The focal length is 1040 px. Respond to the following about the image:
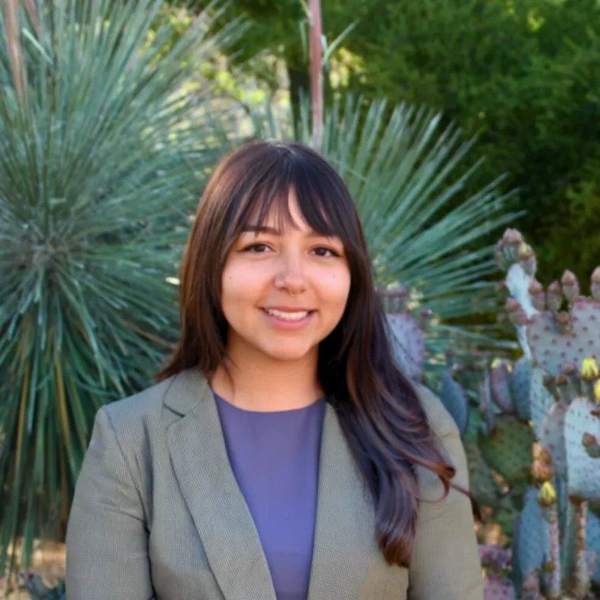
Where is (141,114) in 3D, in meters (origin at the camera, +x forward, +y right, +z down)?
(3.03, -0.46, -0.54)

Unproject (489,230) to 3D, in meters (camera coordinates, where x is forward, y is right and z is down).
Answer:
(3.60, 0.66, -0.24)

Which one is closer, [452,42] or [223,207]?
[223,207]

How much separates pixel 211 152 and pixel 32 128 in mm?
609

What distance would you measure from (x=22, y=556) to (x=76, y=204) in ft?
3.07

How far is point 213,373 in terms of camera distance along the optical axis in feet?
6.09

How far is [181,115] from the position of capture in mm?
3252

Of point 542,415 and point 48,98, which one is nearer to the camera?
point 542,415

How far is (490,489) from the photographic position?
9.09 ft

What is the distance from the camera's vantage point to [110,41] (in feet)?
10.2

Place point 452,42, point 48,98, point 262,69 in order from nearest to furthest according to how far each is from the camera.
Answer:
point 48,98, point 452,42, point 262,69

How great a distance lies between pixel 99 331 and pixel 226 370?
1.00m

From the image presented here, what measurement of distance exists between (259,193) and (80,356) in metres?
1.22

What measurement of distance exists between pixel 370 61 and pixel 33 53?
145 centimetres

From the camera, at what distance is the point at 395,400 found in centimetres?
186

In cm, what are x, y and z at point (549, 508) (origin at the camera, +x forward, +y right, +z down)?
(205, 49, 41)

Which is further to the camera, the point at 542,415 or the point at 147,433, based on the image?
the point at 542,415

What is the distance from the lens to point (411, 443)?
1.80m

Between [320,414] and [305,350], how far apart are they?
0.15 metres

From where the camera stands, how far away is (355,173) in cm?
317

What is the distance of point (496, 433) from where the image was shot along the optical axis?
2.59 metres

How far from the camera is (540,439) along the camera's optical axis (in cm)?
229

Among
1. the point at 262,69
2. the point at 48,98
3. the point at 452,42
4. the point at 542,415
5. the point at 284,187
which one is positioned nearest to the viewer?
the point at 284,187
